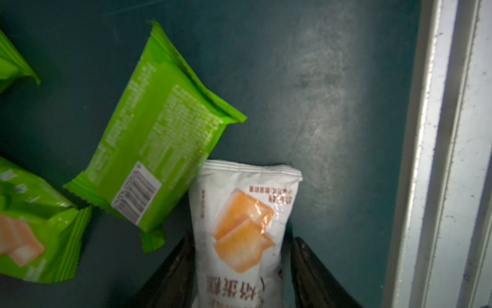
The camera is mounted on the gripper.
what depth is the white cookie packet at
~3 inches.
